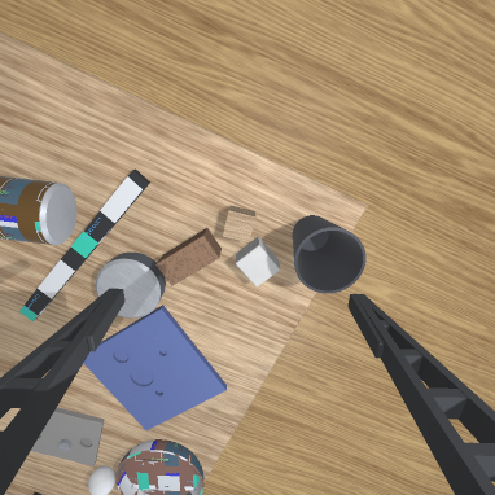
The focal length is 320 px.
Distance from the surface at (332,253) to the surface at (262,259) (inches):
3.3 in
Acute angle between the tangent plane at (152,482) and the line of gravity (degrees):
90°
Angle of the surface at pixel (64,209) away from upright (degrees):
0°
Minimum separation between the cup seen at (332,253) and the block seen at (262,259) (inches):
1.0 in
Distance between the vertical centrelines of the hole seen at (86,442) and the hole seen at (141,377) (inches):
6.9 in
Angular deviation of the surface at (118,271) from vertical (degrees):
89°
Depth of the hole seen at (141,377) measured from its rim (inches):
0.2 in
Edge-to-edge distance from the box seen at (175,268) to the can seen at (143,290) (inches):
0.5 in
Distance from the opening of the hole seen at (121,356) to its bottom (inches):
0.2 in
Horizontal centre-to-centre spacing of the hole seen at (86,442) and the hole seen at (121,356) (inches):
7.6 in
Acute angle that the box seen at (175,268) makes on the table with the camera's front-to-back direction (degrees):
57°
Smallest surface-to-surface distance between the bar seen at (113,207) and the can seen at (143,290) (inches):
1.0 in
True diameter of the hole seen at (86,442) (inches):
0.9 in
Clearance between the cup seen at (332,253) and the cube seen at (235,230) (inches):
1.9 in
